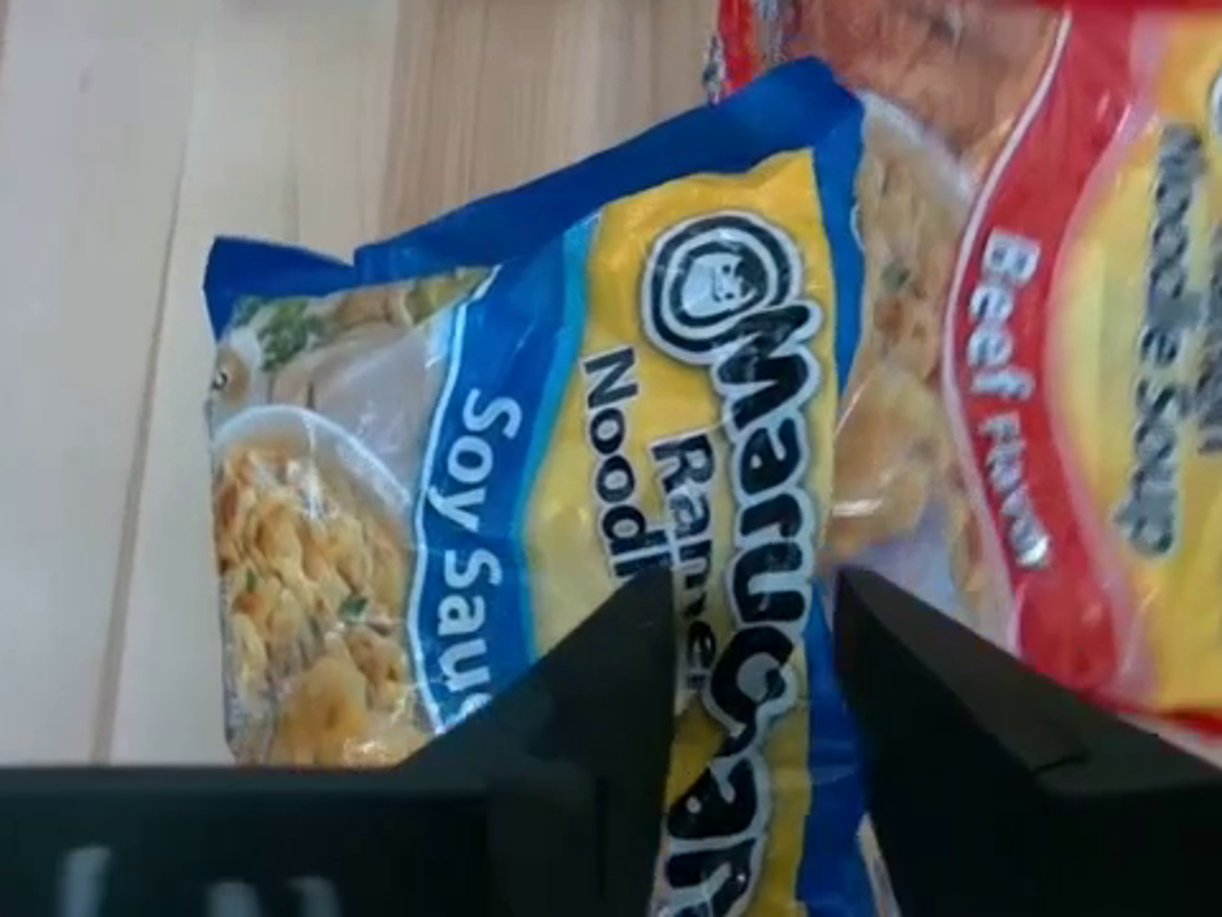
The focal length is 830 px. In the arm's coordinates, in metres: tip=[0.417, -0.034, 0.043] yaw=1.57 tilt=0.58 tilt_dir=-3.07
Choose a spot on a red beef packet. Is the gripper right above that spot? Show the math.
Red beef packet: at (1179, 383)
Where the gripper would land: (755, 604)
Offset right in the picture ≈ 0.067 m
Offset up in the picture ≈ 0.034 m
Picture right, in the arm's axes = (cos(yaw), sin(yaw)) = (cos(1.57), sin(1.57)) = (0.001, 1.000)
Picture up, in the arm's axes = (-sin(yaw), cos(yaw)) = (-1.000, 0.001)
Move = offset right × picture right + offset up × picture up = 0.067 × (0.001, 1.000) + 0.034 × (-1.000, 0.001) = (-0.034, 0.067) m
Goal = tip + move = (0.417, -0.034) + (-0.034, 0.067) = (0.383, 0.033) m
Distance to move = √((-0.034)² + 0.067²) = 0.075 m
Lined up (within 0.02 m)? 0.075 ≥ 0.02, so no
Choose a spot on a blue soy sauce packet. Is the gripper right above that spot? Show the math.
Blue soy sauce packet: at (543, 459)
Where the gripper would land: (755, 604)
Offset right in the picture ≈ -0.028 m
Offset up in the picture ≈ 0.019 m
Picture right, in the arm's axes = (cos(yaw), sin(yaw)) = (cos(1.57), sin(1.57)) = (0.001, 1.000)
Picture up, in the arm's axes = (-sin(yaw), cos(yaw)) = (-1.000, 0.001)
Move = offset right × picture right + offset up × picture up = -0.028 × (0.001, 1.000) + 0.019 × (-1.000, 0.001) = (-0.019, -0.028) m
Goal = tip + move = (0.417, -0.034) + (-0.019, -0.028) = (0.398, -0.062) m
Distance to move = √((-0.019)² + (-0.028)²) = 0.034 m
Lined up (within 0.02 m)? 0.034 ≥ 0.02, so no
